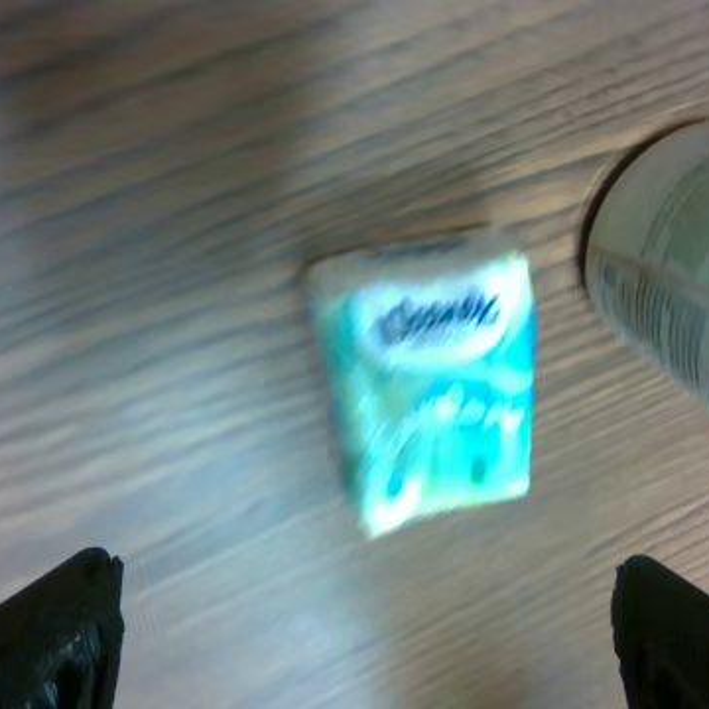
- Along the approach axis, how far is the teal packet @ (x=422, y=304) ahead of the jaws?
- 0.064 meters
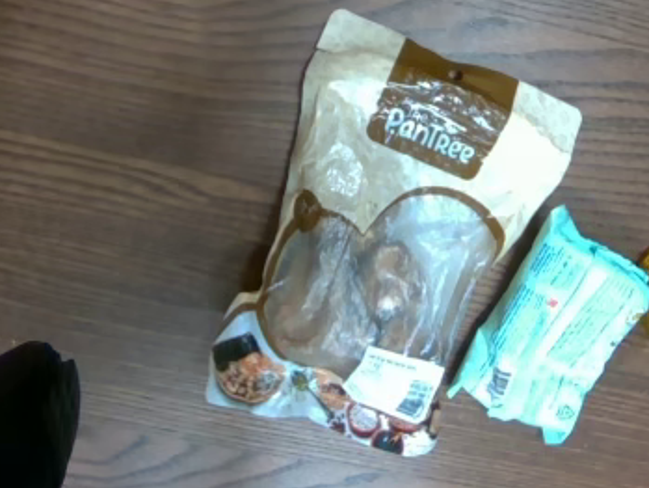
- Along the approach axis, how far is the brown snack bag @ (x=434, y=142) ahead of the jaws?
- 0.238 meters
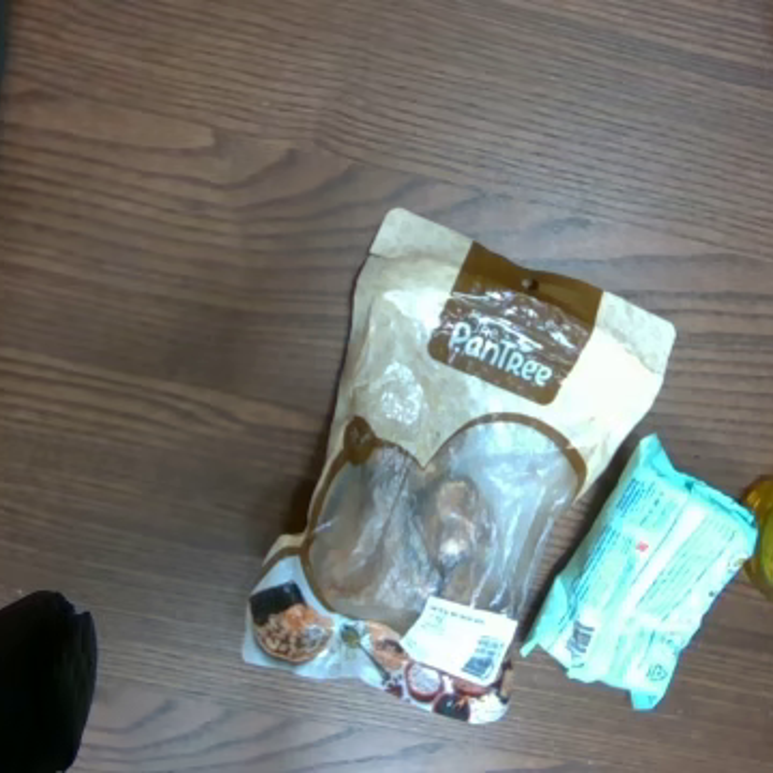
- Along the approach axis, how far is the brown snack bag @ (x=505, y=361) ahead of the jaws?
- 0.238 meters
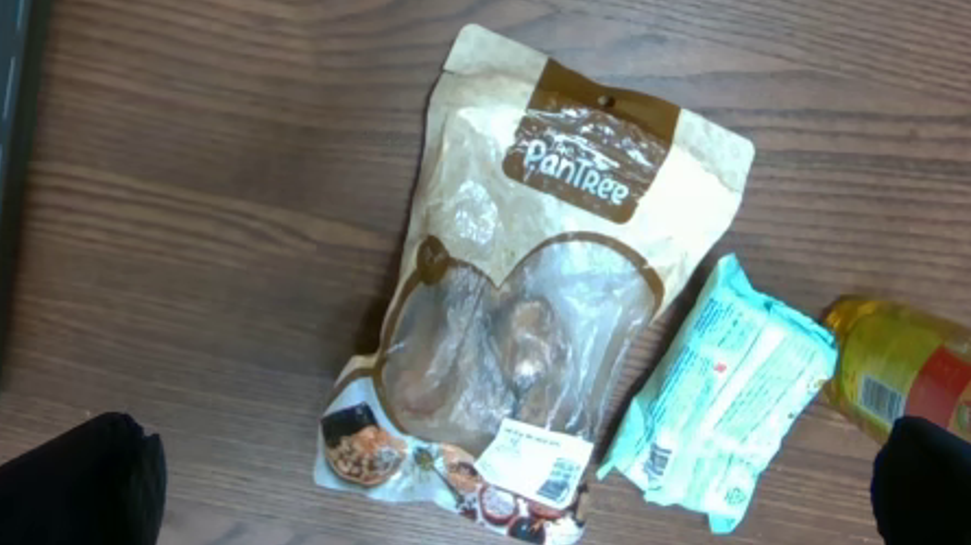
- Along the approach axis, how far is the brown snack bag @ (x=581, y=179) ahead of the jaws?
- 0.238 meters
